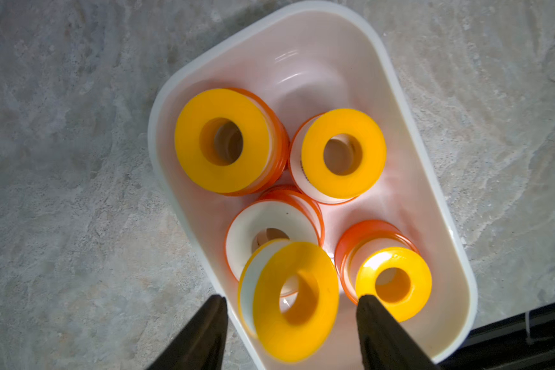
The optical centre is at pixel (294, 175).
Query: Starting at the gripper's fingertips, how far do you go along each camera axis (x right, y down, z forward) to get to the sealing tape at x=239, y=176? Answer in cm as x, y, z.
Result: (-3.3, -5.3, 3.9)
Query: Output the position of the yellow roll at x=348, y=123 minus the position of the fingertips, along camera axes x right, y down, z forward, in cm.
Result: (3.8, -8.7, 5.3)
